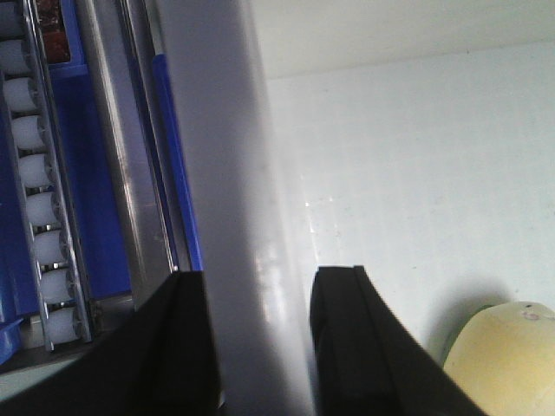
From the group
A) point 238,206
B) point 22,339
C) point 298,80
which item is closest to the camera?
point 238,206

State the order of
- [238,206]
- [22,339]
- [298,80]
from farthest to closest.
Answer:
[22,339] → [298,80] → [238,206]

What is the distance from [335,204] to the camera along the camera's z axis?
29.8 cm

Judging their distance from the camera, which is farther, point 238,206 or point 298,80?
point 298,80

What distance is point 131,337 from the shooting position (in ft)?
0.270

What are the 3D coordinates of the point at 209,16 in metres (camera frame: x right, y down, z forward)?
(-0.010, -0.029, 0.072)

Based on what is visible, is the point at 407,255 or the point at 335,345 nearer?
the point at 335,345

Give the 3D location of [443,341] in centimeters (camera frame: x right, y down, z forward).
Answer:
(12.4, 10.7, 30.5)

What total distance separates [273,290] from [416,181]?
0.853 ft

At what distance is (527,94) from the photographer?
1.055 ft

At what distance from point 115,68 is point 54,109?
63 mm

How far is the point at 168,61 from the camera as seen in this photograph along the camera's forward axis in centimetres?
7.1

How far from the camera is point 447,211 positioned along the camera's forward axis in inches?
12.23

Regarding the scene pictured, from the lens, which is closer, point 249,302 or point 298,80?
point 249,302

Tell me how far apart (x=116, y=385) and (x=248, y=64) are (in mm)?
56

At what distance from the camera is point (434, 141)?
310mm

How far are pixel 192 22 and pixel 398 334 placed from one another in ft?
0.223

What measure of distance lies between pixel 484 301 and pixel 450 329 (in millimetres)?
33

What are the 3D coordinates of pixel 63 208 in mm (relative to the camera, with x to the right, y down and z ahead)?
(-169, 16, 359)

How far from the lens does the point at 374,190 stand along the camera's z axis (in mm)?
303

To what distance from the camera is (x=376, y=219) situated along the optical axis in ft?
0.992

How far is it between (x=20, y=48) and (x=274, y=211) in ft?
1.232

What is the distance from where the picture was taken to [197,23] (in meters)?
0.071
